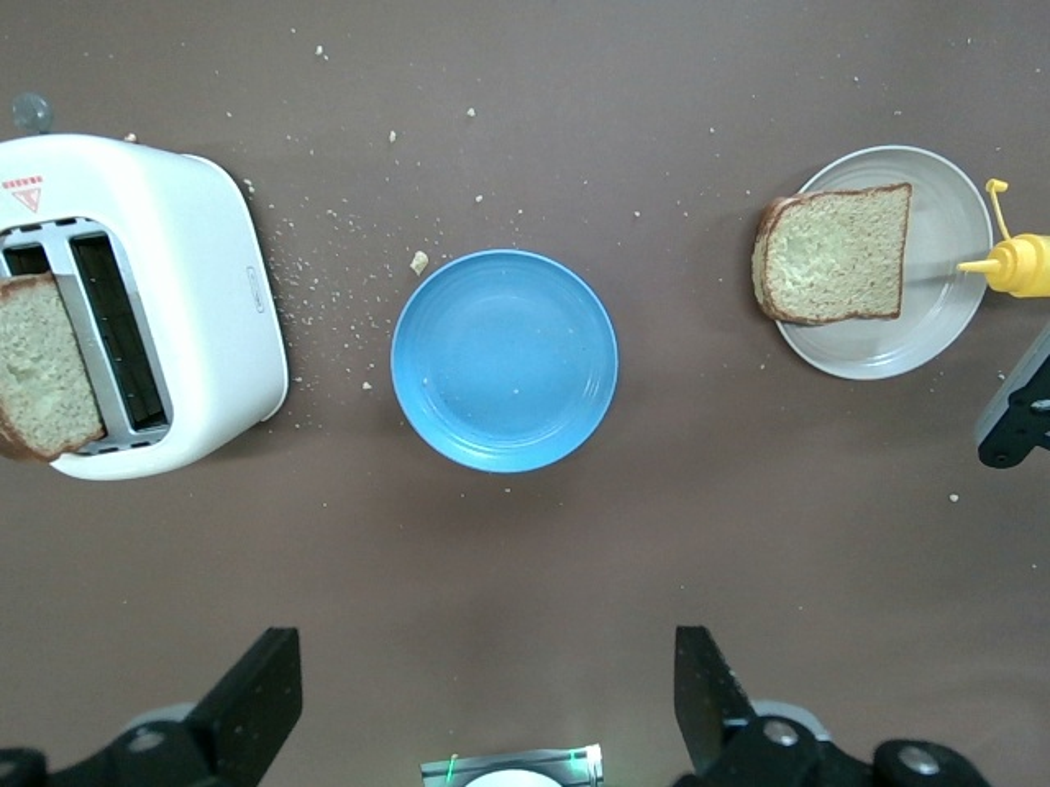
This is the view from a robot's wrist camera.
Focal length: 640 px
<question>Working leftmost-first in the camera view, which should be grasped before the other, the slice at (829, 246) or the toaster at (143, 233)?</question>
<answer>the toaster</answer>
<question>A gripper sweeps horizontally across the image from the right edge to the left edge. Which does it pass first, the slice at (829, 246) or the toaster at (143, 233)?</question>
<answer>the slice</answer>
